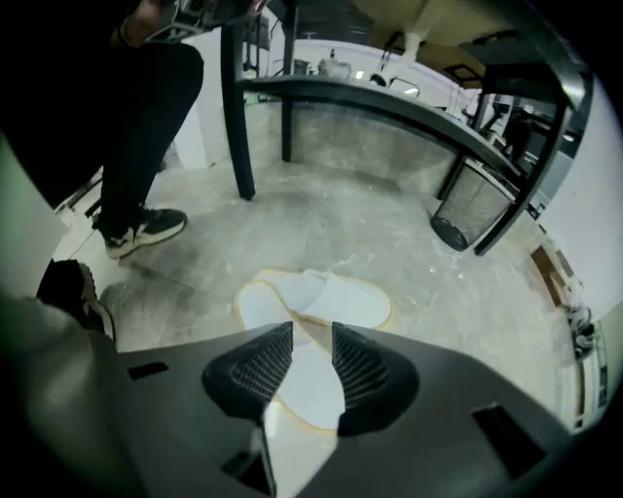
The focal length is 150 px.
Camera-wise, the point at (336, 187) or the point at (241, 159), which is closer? The point at (241, 159), it seems.
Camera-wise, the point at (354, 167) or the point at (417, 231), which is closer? The point at (417, 231), it seems.
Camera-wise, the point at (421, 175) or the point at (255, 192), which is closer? The point at (255, 192), it seems.
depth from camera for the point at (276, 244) 33.9 cm.
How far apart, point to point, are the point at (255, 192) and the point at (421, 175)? Best guess: 84.1 cm.
